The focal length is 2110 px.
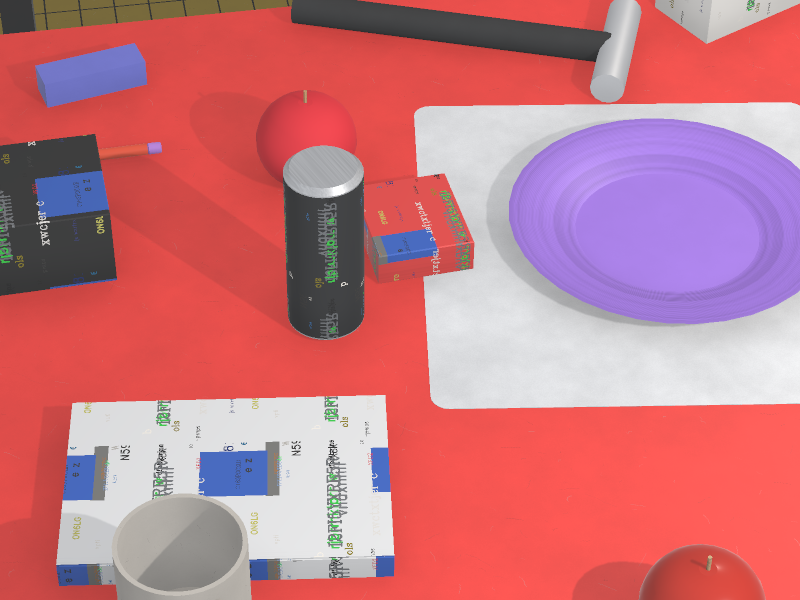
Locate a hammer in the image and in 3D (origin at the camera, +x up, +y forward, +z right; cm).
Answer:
[493, 33], at (21.4, 169.2, 7.5)

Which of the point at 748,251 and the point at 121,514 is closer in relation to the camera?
the point at 121,514

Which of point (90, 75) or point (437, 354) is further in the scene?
point (90, 75)

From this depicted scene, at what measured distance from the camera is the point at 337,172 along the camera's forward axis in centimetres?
137.5

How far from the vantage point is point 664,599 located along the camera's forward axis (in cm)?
120.8

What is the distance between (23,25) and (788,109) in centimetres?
165.8

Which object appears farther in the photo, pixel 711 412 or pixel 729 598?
pixel 711 412

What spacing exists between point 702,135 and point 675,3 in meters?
0.176

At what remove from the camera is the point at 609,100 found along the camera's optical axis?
5.433 ft

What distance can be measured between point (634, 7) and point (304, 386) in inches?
19.29

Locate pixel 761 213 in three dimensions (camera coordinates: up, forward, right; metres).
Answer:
(0.063, 1.548, 0.265)

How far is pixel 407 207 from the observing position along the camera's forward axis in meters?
1.518

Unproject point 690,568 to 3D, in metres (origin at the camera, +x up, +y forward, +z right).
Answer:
(-0.154, 1.212, 0.167)

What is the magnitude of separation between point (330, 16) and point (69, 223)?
1.175ft

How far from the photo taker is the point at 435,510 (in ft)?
4.381

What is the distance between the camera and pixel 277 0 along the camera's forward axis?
341.5 centimetres

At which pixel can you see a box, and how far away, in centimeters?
(415, 229), 150.0 centimeters

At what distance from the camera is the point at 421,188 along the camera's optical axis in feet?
5.035

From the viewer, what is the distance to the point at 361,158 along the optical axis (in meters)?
1.603
